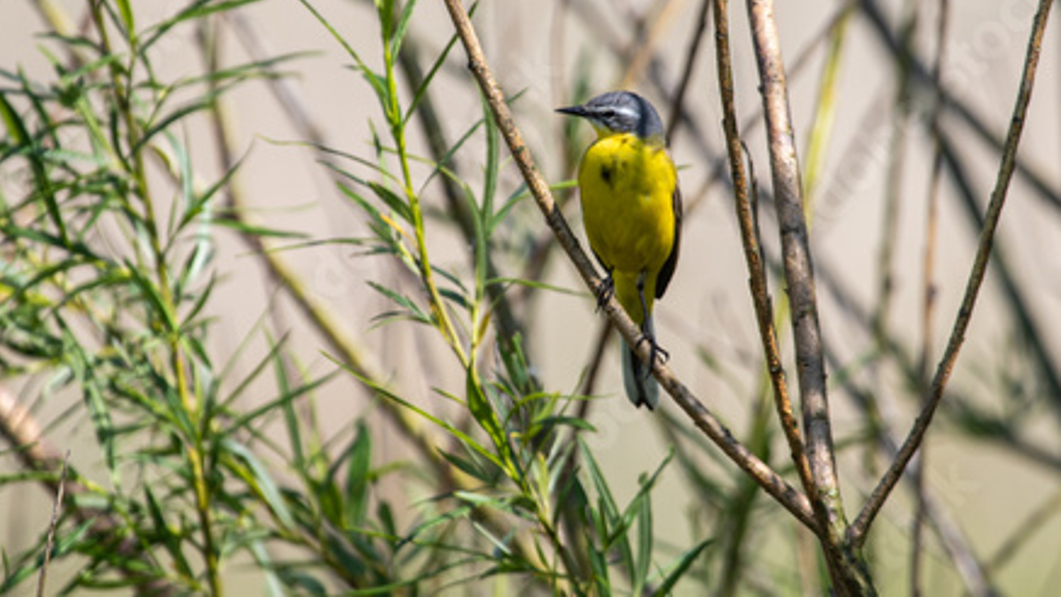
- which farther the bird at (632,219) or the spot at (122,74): bird at (632,219)
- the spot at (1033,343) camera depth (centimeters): 84.3
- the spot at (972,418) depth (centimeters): 84.8
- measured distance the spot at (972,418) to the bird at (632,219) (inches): 6.9
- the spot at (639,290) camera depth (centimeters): 89.4
